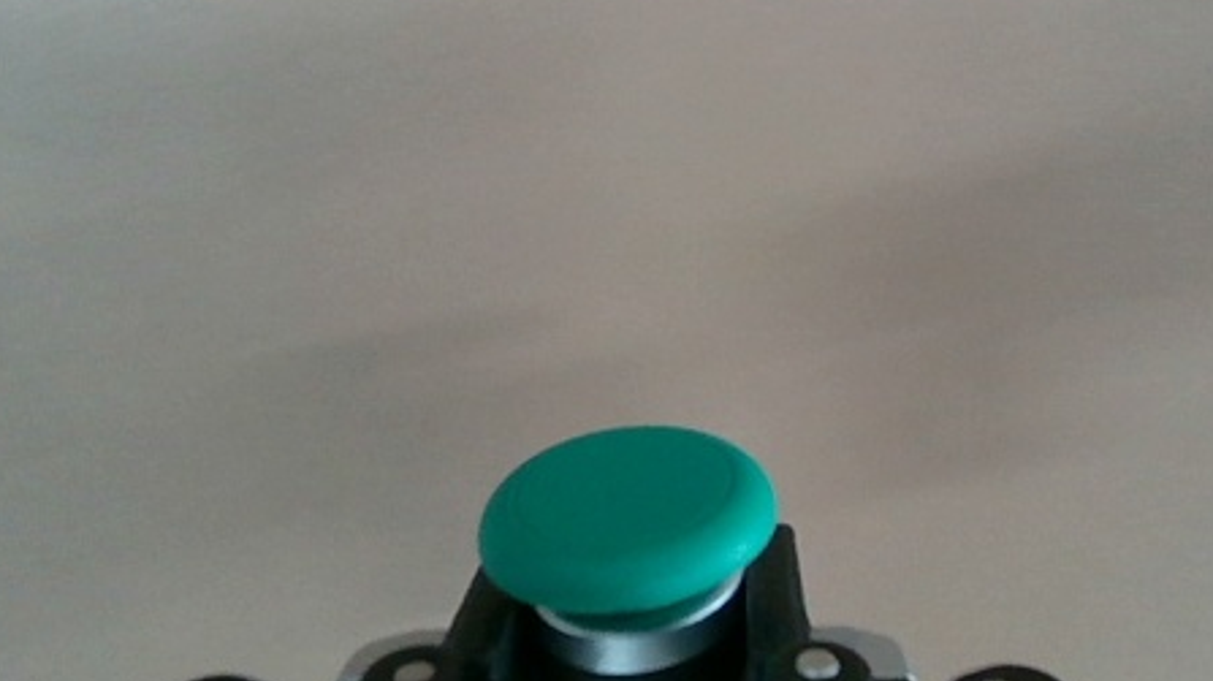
Check whether the width of the green button is under 0.02 metres. Answer yes or no.
no
What depth would a depth sensor at the camera report for the green button (meters)? Digits only.
0.129
